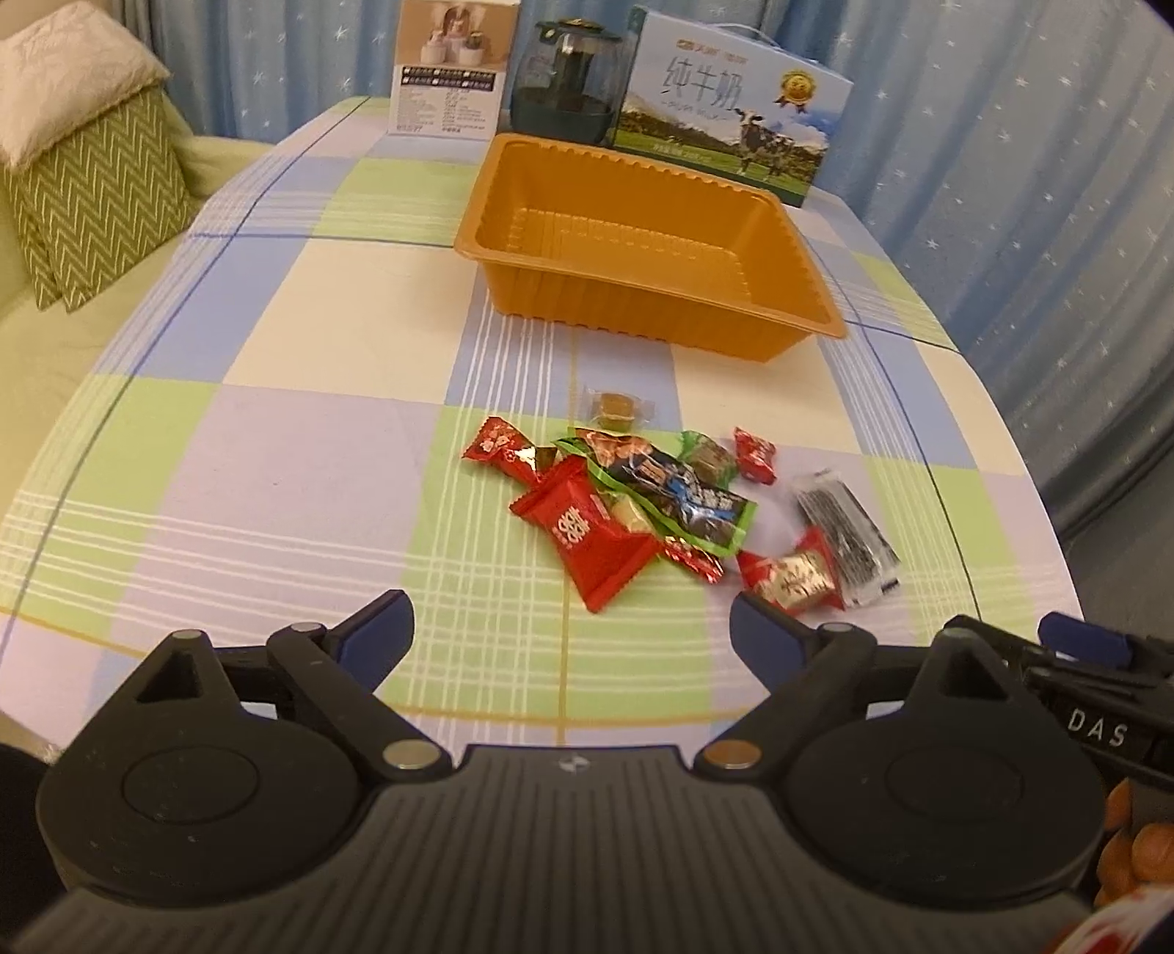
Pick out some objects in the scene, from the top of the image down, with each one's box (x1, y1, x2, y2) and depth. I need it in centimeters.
- white brown box: [390, 0, 519, 140]; 50.7 cm
- glass teapot: [510, 18, 623, 145]; 53.0 cm
- orange plastic bin: [454, 134, 846, 361]; 46.3 cm
- small brown candy: [593, 392, 637, 431]; 32.9 cm
- red snack packet: [462, 416, 553, 487]; 28.7 cm
- red snack packet: [734, 428, 776, 485]; 31.9 cm
- black green snack packet: [555, 429, 756, 557]; 27.3 cm
- black green snack packet: [679, 431, 738, 489]; 31.2 cm
- red snack packet: [511, 456, 660, 613]; 25.2 cm
- red snack packet: [737, 526, 844, 614]; 26.0 cm
- red snack packet: [661, 536, 724, 583]; 27.4 cm

